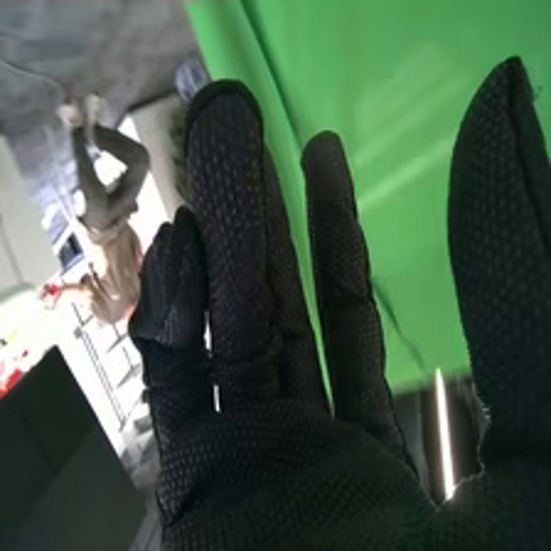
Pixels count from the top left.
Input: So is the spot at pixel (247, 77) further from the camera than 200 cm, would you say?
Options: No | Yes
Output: No
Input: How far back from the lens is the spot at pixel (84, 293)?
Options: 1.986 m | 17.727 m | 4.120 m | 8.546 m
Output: 1.986 m
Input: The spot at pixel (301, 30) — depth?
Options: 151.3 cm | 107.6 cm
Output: 107.6 cm
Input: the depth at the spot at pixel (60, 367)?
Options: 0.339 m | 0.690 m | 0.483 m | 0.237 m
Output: 0.690 m
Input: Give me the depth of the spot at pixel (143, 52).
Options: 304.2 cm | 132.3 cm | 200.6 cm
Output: 200.6 cm
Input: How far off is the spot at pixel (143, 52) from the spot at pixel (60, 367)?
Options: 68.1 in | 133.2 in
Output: 68.1 in
